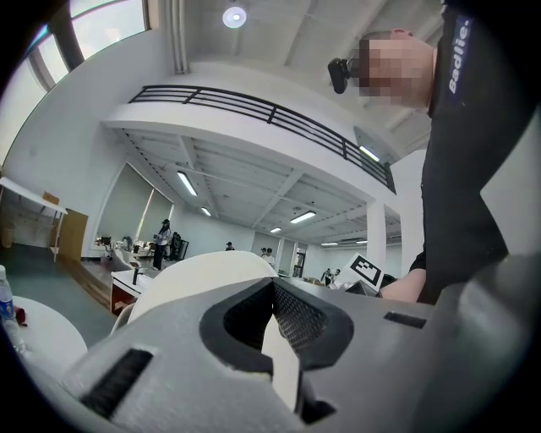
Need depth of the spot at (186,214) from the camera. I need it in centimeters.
439.5 cm

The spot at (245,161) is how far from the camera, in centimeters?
220.1 cm

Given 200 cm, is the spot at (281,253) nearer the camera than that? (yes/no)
no

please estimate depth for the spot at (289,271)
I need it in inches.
173.5 in

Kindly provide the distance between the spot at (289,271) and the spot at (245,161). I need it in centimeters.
388.4 cm

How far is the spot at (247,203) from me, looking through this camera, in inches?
166.0 in

